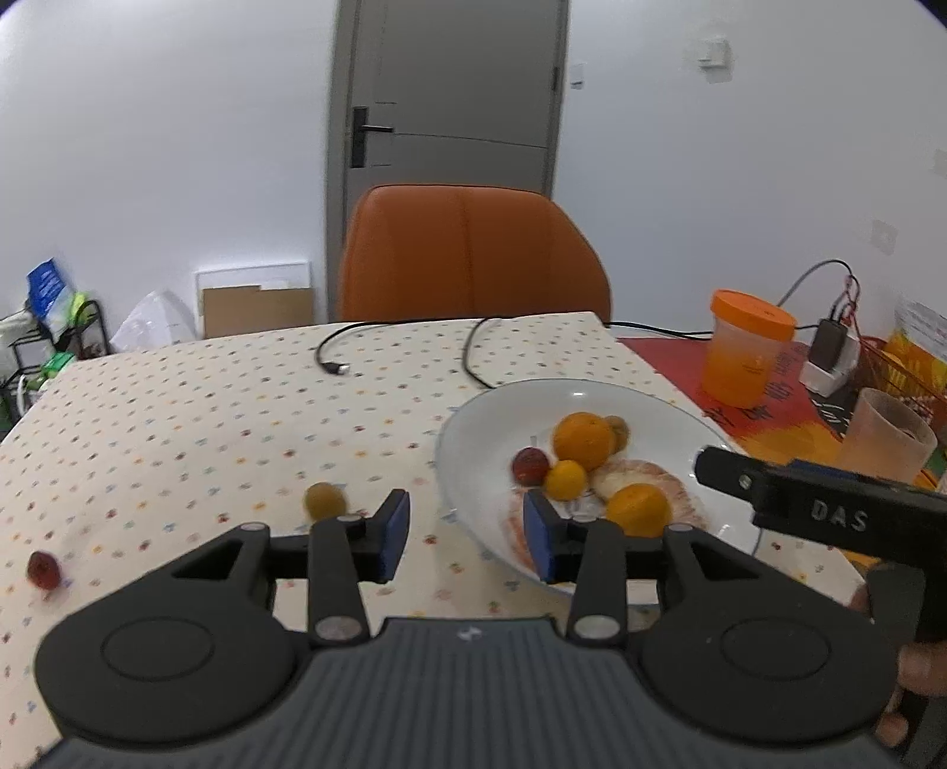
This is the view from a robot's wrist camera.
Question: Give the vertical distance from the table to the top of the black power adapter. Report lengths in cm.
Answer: Approx. 9.3 cm

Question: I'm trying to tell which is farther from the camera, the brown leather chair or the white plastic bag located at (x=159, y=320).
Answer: The white plastic bag

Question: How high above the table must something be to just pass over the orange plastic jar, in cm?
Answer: Approx. 10.3 cm

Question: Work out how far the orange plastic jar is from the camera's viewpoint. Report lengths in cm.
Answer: Approx. 37.0 cm

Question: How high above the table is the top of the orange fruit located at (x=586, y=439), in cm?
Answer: Approx. 4.3 cm

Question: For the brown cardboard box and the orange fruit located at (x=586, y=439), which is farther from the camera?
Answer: The brown cardboard box

